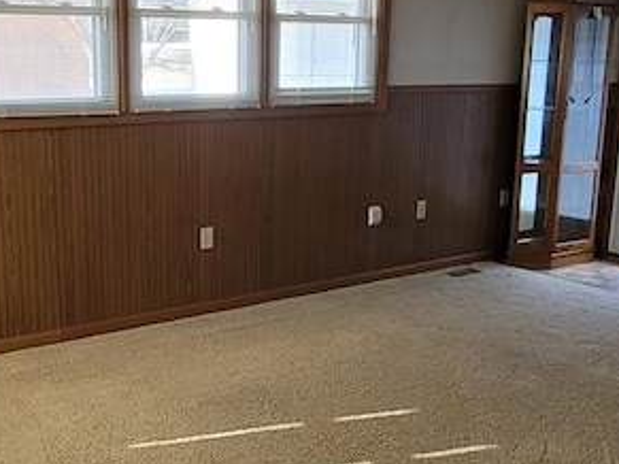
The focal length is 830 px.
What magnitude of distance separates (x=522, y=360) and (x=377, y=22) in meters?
2.13

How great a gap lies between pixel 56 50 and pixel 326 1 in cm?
162

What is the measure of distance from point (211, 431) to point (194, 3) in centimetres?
216

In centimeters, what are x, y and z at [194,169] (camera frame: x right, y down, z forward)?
(-60, -32, 425)

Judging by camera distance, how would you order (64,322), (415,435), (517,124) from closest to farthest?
(415,435)
(64,322)
(517,124)

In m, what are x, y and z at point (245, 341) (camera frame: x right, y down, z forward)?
(-0.32, 0.53, 4.01)

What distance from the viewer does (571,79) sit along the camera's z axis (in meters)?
5.57

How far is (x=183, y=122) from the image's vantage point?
13.6ft

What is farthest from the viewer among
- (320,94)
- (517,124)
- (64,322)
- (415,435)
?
(517,124)

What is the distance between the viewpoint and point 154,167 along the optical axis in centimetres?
409

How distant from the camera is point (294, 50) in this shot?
4.54 m

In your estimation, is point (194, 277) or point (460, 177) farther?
point (460, 177)

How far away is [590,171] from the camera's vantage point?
5.87 m

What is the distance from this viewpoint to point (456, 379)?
3601 mm

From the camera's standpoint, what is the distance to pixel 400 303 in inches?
186

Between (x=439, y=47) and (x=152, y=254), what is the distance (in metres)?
2.27

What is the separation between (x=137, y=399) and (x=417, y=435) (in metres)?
1.12

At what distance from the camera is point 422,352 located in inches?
155

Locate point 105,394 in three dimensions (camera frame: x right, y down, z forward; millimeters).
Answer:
(-837, 665, 3317)

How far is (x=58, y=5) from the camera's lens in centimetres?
365

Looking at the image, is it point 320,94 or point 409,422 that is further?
point 320,94

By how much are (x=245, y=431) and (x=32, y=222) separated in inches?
58.7
